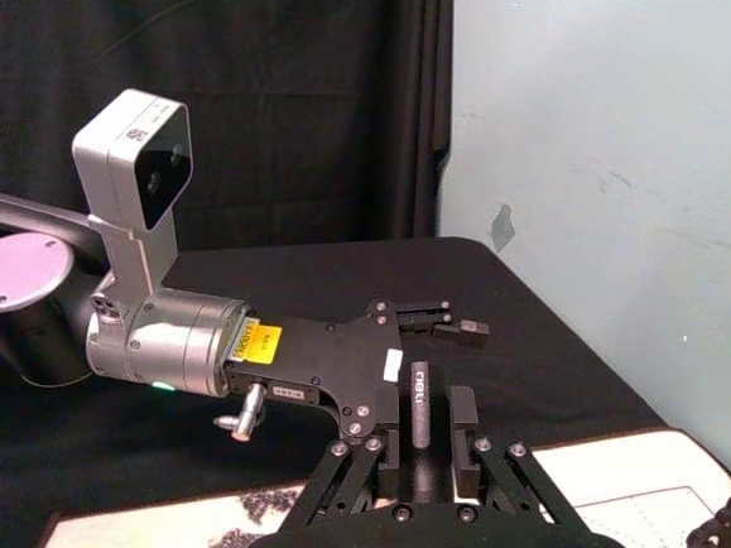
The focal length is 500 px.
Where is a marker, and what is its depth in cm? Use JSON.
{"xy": [417, 413], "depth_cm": 14.3}
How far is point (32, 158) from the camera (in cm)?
70.4
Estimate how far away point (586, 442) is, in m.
0.41
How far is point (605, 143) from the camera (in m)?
0.50
